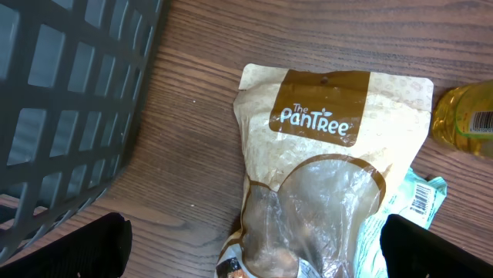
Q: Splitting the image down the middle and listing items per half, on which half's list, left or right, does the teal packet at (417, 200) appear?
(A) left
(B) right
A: (B) right
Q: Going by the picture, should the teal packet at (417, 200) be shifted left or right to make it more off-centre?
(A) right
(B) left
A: (A) right
